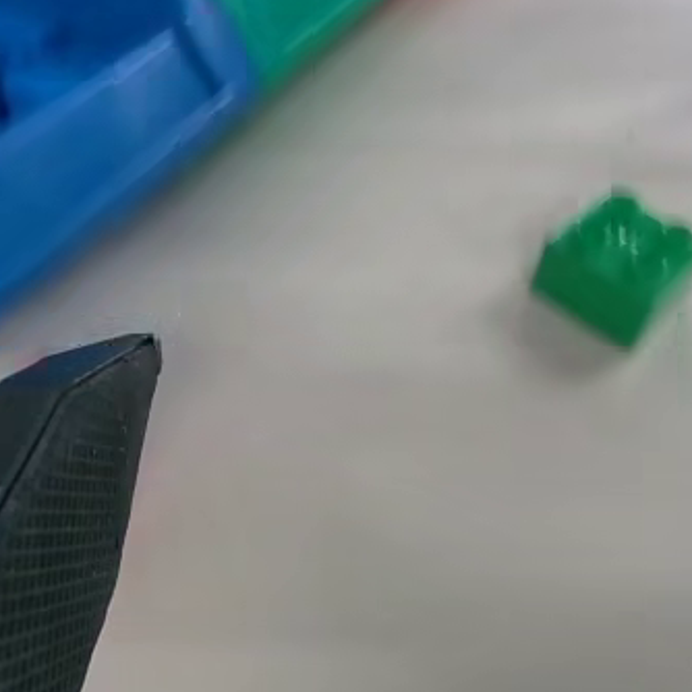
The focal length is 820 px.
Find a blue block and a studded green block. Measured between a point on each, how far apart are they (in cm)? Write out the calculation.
Blue block: pixel (3, 220), depth: about 15.7 cm
Studded green block: pixel (616, 266), depth: about 19.9 cm
Gap across the image: about 13.0 cm
Depth gap = 19.9 - 15.7 = 4.2 cm
Distance = sqrt(gap across the image^2 + depth gap^2) = sqrt(13.0^2 + 4.2^2) = 13.7 cm
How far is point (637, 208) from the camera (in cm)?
21.4
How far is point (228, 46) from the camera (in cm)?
20.5
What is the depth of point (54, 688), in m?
0.069
